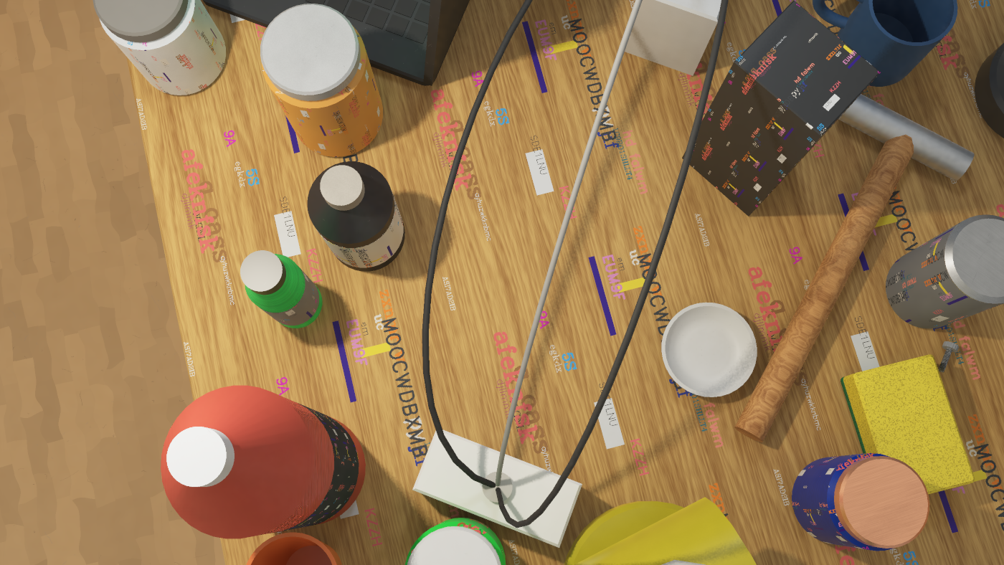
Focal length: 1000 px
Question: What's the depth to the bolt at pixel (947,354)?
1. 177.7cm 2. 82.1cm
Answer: 2

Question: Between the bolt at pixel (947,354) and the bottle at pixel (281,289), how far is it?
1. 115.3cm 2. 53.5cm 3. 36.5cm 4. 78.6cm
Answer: 2

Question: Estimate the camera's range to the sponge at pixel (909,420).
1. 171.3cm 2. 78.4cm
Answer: 2

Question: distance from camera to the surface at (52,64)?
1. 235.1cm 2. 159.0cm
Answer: 2

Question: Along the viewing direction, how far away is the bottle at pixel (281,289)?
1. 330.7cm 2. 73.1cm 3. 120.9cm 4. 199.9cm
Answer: 2

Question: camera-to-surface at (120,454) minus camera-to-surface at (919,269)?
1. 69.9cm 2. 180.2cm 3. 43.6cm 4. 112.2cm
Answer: 1

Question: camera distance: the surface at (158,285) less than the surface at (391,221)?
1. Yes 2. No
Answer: 2

